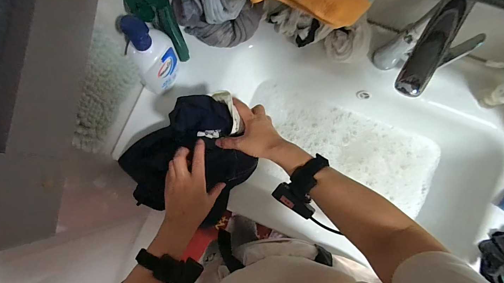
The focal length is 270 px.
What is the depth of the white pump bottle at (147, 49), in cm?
49.0
